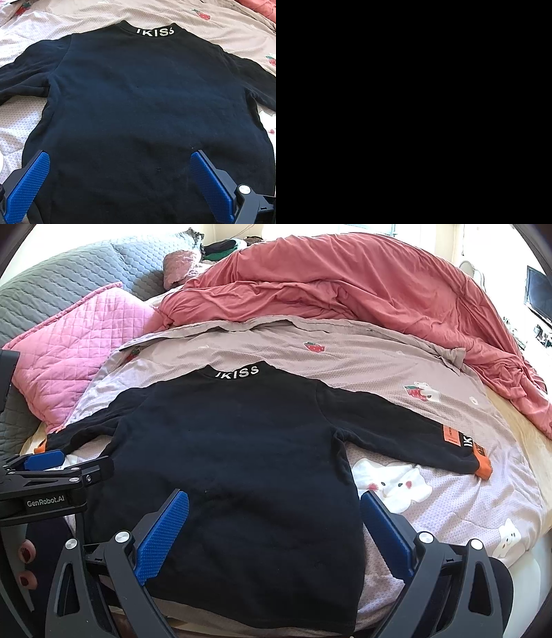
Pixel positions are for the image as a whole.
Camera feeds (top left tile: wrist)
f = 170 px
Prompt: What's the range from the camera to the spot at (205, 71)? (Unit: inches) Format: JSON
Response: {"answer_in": 13.2}

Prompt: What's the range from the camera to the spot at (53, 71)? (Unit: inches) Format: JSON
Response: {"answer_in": 10.6}

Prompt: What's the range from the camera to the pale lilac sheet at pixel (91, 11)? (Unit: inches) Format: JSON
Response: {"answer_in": 15.9}

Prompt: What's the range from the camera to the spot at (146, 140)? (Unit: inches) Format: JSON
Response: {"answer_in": 9.3}

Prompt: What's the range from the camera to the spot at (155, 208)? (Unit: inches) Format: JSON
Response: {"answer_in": 7.8}

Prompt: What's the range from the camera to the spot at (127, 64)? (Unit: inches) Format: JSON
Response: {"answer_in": 12.3}

